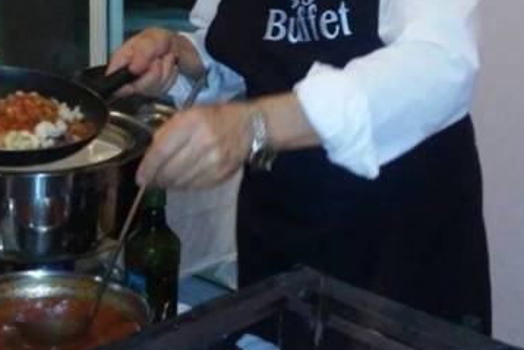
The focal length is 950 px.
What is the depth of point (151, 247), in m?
1.232
